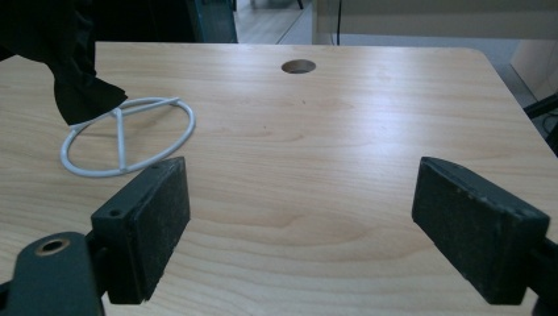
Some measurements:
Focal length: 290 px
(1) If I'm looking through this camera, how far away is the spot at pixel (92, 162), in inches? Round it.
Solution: 11
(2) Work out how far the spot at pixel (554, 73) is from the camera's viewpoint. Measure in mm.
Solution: 1352
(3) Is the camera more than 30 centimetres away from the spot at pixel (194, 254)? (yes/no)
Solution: No.
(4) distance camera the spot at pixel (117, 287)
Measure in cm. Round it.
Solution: 7
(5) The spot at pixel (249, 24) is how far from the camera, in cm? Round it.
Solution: 273
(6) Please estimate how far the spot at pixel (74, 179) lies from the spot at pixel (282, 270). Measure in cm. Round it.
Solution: 21
